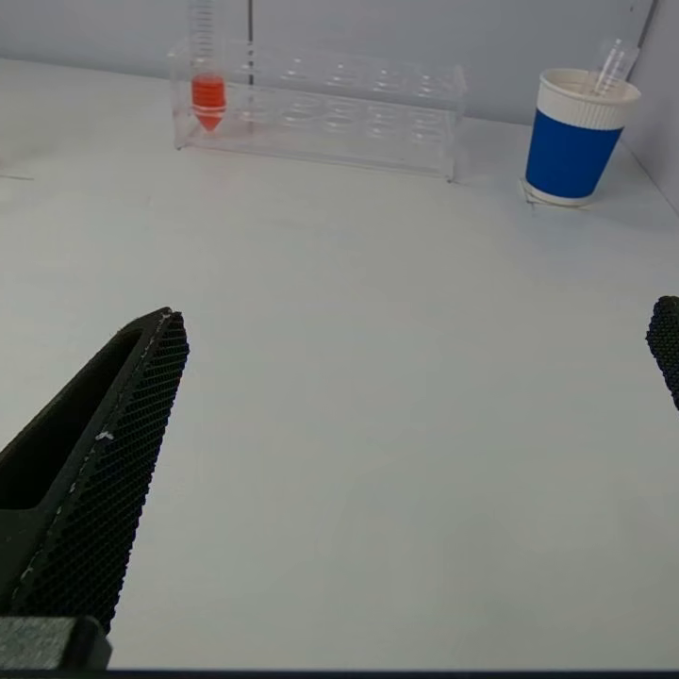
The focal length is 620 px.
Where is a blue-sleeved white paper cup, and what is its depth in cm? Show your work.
Pixel: (581, 119)
Endpoints: (557, 204), (587, 95)
Apparent size = √((587 - 557)² + (204 - 95)²) = 113 px
True size ≈ 8.6 cm
Distance = focal length × true size / apparent size = 620 × 8.6 / 113 = 47.2 cm
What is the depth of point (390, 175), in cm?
51.4
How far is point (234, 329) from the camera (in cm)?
33.5
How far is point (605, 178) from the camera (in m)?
0.565
